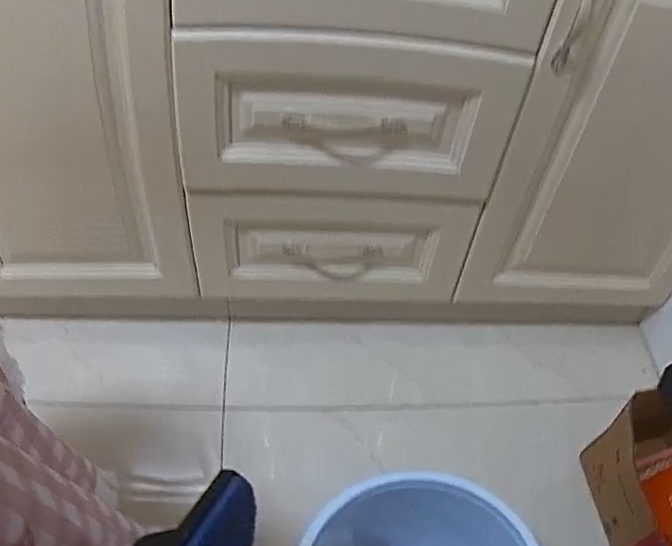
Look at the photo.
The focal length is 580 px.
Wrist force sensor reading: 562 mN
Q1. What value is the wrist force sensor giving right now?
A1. 562 mN

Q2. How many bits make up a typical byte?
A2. Eight

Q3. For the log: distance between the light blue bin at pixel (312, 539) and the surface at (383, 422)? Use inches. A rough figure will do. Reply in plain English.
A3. Best guess: 16 in.

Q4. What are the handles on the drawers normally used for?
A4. Pulling the drawers open

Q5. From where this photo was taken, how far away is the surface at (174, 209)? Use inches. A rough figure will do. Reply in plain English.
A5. The surface at (174, 209) sits about 30 in away.

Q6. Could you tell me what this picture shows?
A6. It looks down at a pale tiled floor in front of cream cabinets and drawers, with a light blue round container, part of a cardboard box and some checked fabric near the edges.

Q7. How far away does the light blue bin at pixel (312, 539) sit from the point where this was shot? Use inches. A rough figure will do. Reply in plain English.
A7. Roughly 20 in from the viewpoint.

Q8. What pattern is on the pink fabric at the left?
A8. A pink and white check

